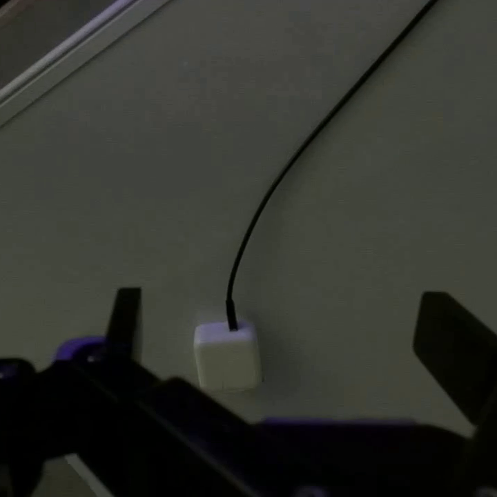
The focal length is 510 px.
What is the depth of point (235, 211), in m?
0.348
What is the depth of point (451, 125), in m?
0.322
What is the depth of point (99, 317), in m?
0.381
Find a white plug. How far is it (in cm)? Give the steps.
Position in the image: (227, 353)
Opposite edges: (223, 322), (231, 390)
Apparent span = √((231 − 223)² + (390 − 322)²) = 68 px
Physical span ≈ 4.8 cm
Depth = focal length × physical span / apparent span = 510 × 4.8 / 68 = 36.0 cm
